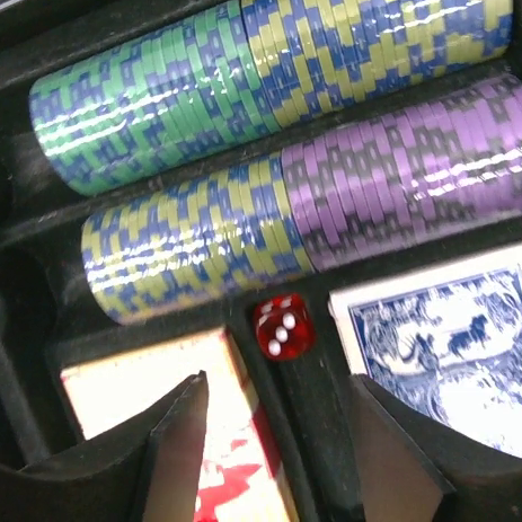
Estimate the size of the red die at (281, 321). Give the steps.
True size ≈ 2.1 cm
Endpoints: (274, 299), (293, 358)
Size in pixels = √((293 - 274)² + (358 - 299)²) = 62 px
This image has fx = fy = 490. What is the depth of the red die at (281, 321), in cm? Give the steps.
Distance from the camera = focal length × true size / size in pixels = 490 × 2.1 / 62 = 16.6 cm
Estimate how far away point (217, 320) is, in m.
0.168
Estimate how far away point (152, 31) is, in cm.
14.4
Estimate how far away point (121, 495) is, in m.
0.064
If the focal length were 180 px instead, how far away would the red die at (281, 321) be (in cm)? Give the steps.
Distance from the camera = focal length × true size / size in pixels = 180 × 2.1 / 62 = 6.1 cm
